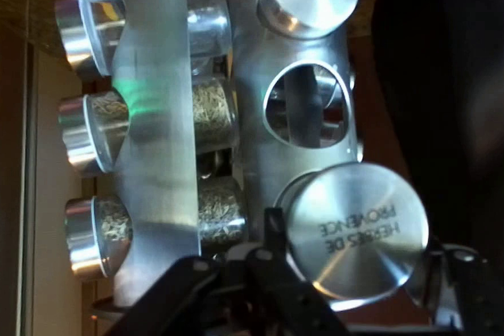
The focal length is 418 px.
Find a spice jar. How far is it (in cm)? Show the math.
Pixel: (358, 235)
Edge pixels: (333, 166), (381, 298)
Apparent span = √((381 - 333)² + (298 - 166)²) = 140 px
Actual span ≈ 4.7 cm
Distance = focal length · actual span / apparent span = 418 · 4.7 / 140 = 14.0 cm
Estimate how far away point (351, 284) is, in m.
0.139
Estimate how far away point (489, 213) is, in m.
0.268
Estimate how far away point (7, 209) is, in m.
0.705
